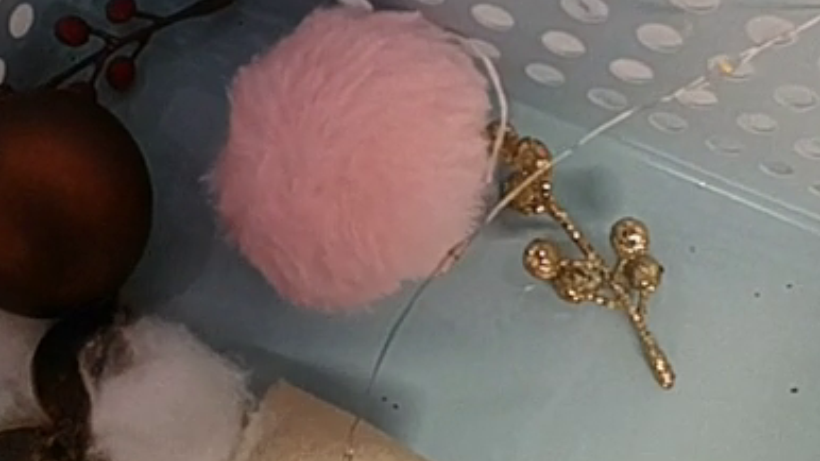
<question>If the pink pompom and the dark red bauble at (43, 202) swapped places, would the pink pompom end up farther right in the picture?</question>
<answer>No.</answer>
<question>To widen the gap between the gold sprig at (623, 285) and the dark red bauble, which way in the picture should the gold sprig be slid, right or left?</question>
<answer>Right.</answer>
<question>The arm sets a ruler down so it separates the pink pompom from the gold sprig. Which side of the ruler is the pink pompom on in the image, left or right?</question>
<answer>Left.</answer>
